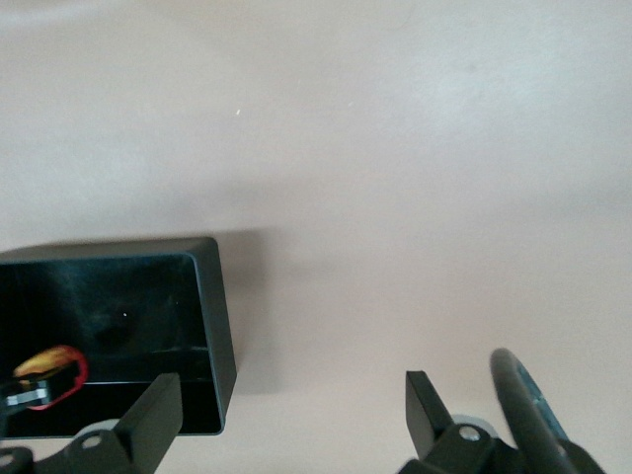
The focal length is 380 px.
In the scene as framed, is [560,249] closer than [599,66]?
No

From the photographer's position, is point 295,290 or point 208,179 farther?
point 295,290

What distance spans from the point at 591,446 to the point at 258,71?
0.70m

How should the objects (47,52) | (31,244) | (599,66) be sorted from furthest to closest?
(31,244) > (47,52) > (599,66)

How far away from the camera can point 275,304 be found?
533mm

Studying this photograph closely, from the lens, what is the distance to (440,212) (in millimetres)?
487

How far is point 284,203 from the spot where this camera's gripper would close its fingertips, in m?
0.35

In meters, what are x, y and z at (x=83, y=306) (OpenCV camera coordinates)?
(-0.324, 0.094, 0.523)

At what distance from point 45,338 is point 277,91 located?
0.47 meters

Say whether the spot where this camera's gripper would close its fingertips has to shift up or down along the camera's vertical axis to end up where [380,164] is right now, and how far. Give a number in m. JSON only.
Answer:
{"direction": "up", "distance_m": 0.152}

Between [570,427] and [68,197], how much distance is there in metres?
0.78

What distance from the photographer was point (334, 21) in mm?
437

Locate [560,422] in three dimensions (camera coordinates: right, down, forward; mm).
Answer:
(353, 268, 553)

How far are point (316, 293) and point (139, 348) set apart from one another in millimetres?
261

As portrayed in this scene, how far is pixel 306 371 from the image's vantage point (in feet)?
1.83

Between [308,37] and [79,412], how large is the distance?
0.56 m

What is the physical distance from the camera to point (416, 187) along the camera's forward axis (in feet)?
1.58

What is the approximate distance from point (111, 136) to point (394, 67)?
36.3cm

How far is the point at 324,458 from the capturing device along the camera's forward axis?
0.60 meters

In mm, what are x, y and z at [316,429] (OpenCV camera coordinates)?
(-3, 293, 584)

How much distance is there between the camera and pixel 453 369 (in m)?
0.54

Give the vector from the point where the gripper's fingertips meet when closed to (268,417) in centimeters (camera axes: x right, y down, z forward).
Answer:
(-6.6, 21.4, 41.9)

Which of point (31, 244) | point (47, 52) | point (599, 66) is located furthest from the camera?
point (31, 244)

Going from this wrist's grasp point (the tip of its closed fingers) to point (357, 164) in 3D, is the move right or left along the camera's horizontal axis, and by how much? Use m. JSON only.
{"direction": "right", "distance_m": 0.060}

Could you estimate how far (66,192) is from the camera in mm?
506

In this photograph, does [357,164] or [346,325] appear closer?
[357,164]

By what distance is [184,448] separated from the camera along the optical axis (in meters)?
0.60
